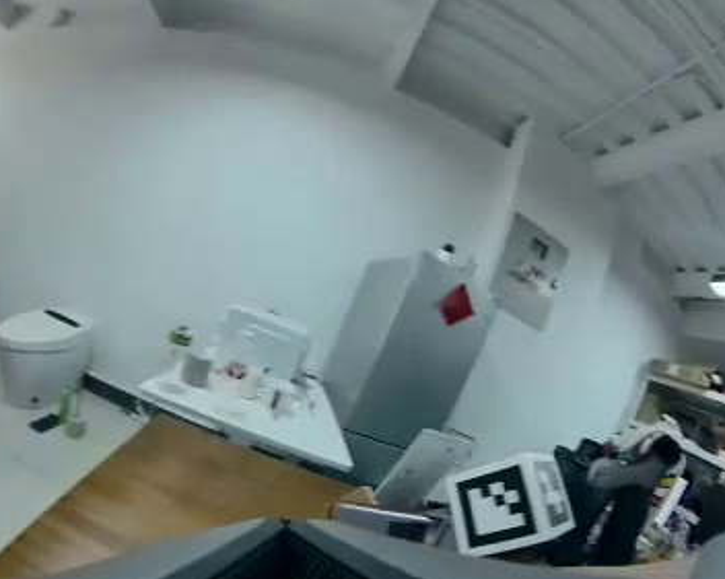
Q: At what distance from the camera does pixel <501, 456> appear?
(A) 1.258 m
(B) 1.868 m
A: (B)
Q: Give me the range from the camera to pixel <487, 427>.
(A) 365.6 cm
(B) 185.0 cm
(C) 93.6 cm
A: (B)
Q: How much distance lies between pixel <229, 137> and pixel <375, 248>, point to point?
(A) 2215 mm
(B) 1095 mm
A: (B)
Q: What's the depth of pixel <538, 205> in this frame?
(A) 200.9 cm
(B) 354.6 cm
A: (A)
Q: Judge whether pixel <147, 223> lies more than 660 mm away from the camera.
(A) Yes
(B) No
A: (A)
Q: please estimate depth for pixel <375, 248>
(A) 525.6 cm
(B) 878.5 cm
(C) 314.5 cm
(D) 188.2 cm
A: (D)
